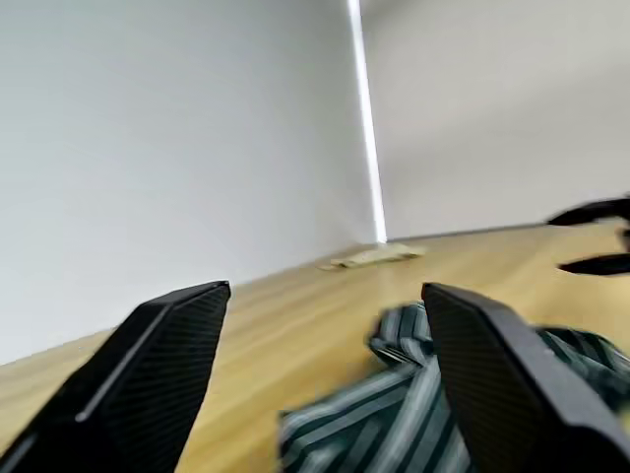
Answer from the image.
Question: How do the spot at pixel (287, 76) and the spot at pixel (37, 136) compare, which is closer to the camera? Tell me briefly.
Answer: the spot at pixel (37, 136)

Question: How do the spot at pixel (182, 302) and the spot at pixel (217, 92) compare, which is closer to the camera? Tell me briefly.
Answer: the spot at pixel (182, 302)

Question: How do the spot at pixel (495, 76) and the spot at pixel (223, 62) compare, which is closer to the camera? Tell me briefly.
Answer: the spot at pixel (223, 62)

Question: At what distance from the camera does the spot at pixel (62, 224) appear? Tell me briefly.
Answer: 54.0 centimeters from the camera.

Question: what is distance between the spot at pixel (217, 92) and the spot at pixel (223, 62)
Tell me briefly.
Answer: Just about 8.0 centimeters.

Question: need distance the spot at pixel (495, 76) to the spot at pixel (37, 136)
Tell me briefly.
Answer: Straight line: 110.0 centimeters.

